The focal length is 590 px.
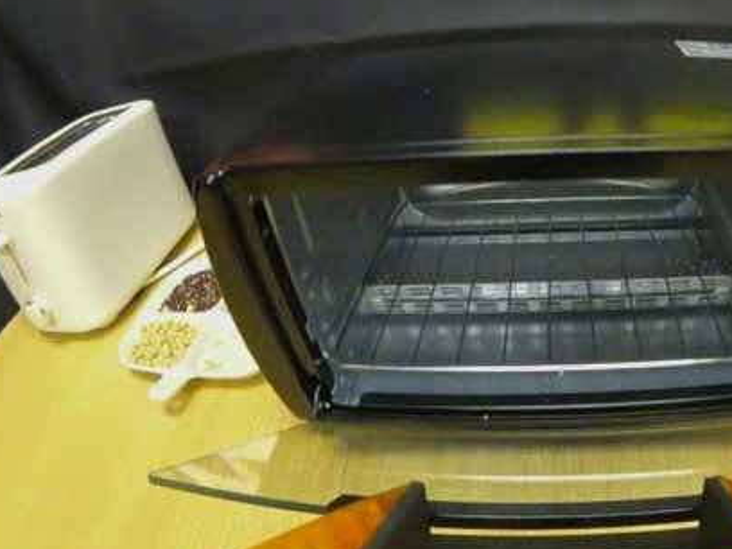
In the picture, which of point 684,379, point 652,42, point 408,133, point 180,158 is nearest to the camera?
point 408,133

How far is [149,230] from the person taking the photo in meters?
0.55

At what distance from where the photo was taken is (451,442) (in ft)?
1.12

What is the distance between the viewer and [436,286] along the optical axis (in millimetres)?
393

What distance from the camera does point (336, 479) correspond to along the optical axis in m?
0.33

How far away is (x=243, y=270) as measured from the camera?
27.4cm

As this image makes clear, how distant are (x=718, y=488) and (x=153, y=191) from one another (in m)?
0.57

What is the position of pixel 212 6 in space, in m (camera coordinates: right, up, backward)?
(-0.192, 0.315, -0.550)

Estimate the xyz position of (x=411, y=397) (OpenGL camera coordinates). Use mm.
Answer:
(24, -81, -331)

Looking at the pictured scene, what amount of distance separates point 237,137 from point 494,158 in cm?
48.7

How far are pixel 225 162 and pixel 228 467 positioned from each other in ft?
0.74

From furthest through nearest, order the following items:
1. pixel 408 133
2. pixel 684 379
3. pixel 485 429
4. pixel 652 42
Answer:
pixel 652 42, pixel 485 429, pixel 684 379, pixel 408 133

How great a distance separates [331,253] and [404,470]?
153 mm

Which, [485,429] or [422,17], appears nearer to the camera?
[485,429]

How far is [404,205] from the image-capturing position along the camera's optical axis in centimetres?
48.5

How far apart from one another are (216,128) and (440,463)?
489mm

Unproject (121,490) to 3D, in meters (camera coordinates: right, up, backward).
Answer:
(-0.188, -0.166, -0.356)

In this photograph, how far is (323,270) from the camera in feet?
1.10

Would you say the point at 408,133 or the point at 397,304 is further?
the point at 397,304

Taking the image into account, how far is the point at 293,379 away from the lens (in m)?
0.32

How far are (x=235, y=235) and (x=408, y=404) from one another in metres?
0.15

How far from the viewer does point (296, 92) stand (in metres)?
0.59

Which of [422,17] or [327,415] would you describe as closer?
[327,415]
